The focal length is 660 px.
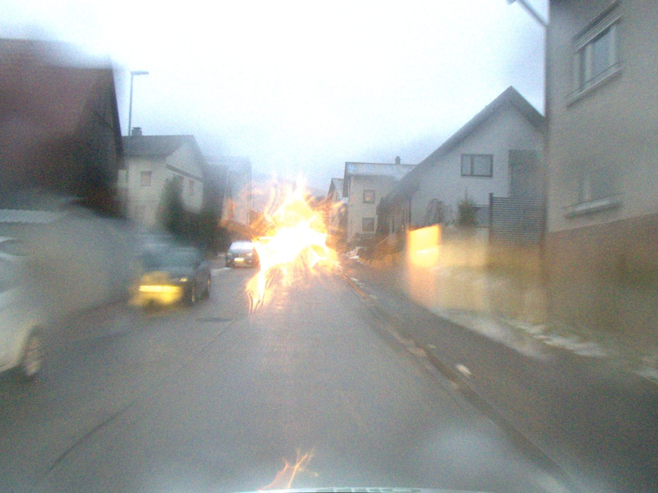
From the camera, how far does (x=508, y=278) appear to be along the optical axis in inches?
722

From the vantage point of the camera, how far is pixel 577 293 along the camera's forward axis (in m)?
14.1

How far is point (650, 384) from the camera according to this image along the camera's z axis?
21.9ft

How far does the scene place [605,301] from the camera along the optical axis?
1280cm

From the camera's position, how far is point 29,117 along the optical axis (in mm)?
20159

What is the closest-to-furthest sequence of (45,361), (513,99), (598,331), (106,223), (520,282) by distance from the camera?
(45,361)
(598,331)
(520,282)
(106,223)
(513,99)

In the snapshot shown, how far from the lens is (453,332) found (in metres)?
10.7

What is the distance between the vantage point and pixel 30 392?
6804 mm

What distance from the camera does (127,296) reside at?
1555 centimetres

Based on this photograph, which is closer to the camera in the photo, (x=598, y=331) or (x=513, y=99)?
(x=598, y=331)

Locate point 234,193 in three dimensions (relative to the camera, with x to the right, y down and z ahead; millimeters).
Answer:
(-11033, -5885, 77346)

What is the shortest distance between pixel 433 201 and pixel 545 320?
87.5ft

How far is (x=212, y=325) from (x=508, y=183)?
29.0 metres

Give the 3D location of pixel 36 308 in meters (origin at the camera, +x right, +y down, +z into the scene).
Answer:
(-3.25, 0.66, 7.41)

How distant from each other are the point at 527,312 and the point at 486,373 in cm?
559

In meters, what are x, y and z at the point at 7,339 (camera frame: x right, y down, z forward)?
(-3.23, 0.89, 6.69)

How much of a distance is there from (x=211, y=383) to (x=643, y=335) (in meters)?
6.26

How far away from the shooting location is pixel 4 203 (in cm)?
2000

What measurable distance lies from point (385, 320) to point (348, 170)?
58217 millimetres

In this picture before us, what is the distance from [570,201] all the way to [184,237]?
1210 inches

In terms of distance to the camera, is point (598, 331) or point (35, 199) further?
point (35, 199)

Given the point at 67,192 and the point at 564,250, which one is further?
the point at 67,192

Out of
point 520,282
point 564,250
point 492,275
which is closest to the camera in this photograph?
point 564,250
